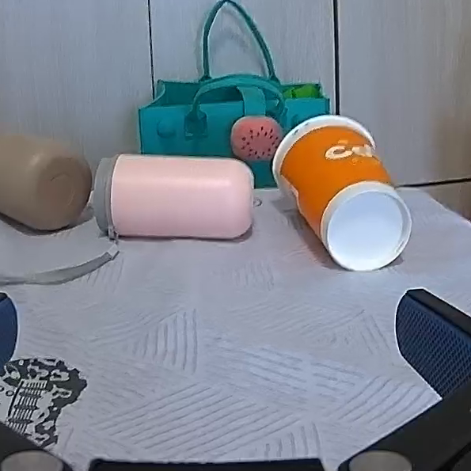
1. If the orange paper cup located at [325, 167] is to end up where the pink tumbler is now, must it go right or left in the camera view?
left
2. To move the view from the orange paper cup over to the pink tumbler, should the camera pan left or right?
left
